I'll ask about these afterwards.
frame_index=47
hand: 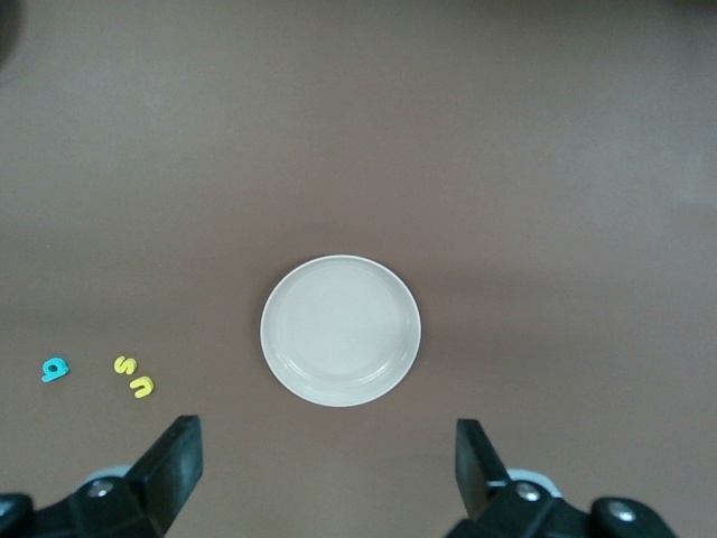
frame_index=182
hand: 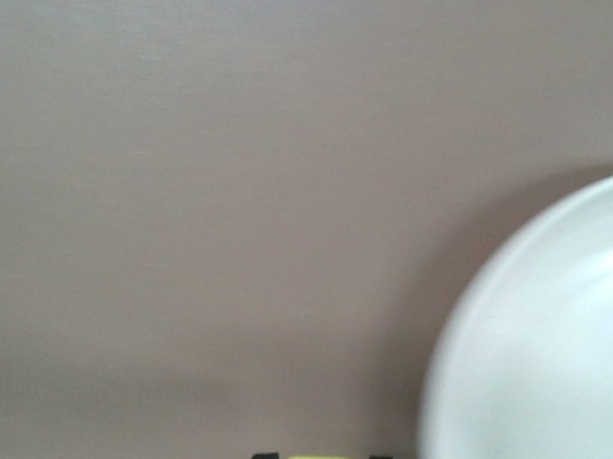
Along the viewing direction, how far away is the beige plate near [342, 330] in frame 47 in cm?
Roughly 55.8cm.
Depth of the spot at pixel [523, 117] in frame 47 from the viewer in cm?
Roughly 51.7cm.
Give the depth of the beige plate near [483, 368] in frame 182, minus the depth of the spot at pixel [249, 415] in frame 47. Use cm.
-36.0cm.
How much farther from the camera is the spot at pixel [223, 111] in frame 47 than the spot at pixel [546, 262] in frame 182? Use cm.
28.3cm.
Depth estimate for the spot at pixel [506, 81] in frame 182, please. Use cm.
Roughly 22.2cm.
